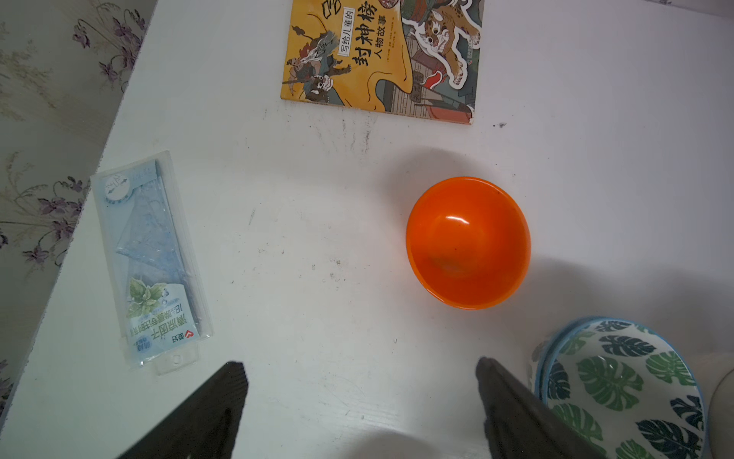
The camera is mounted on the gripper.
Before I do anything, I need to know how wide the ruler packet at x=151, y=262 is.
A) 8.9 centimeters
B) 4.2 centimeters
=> A)
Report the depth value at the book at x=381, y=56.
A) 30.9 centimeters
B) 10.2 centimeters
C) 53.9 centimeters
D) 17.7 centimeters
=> A)
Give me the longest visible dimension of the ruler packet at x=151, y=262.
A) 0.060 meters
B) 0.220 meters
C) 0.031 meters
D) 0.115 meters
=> B)
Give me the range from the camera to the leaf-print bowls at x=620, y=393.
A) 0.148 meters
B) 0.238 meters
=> B)
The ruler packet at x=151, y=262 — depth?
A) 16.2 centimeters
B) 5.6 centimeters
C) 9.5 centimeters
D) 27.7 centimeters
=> D)
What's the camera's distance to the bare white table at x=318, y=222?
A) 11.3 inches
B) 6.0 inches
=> A)
